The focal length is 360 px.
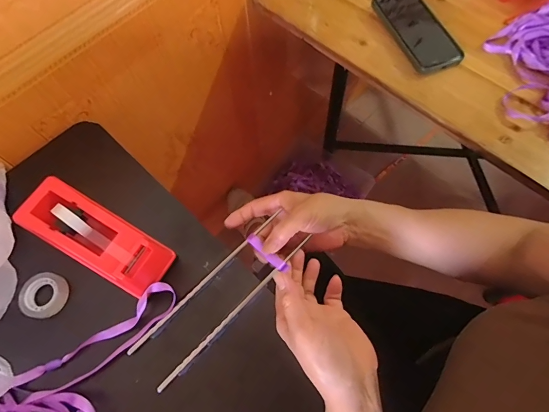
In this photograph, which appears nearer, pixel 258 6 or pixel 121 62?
pixel 121 62

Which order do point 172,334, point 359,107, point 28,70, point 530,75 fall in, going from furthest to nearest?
point 359,107, point 530,75, point 28,70, point 172,334

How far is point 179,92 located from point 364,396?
571 mm

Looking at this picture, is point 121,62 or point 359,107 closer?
point 121,62

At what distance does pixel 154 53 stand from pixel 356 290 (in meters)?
0.514

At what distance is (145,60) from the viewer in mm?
551

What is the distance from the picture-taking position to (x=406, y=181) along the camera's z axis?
1.351 meters

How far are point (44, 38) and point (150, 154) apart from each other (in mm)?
278

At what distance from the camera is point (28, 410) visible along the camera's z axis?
342 mm

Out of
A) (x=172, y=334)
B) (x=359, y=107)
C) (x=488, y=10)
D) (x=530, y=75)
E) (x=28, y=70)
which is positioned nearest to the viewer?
(x=172, y=334)

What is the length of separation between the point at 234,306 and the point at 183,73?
1.456 feet

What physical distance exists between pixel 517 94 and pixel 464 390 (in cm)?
41.8

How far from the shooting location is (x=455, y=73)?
52.5 centimetres

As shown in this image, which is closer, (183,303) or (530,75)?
(183,303)

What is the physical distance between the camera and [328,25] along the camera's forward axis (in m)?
0.582

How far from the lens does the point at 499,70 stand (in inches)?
20.68

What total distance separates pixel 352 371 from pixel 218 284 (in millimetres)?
168

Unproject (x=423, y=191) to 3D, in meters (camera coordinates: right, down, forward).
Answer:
(0.563, -0.054, 1.346)

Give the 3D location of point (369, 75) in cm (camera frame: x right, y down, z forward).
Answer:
(14.3, -19.6, 53.8)

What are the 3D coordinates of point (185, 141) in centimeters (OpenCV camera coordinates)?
(-19.0, -13.7, 76.5)

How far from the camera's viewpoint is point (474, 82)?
1.699ft

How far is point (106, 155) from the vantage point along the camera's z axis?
0.483 meters

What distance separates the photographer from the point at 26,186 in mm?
496
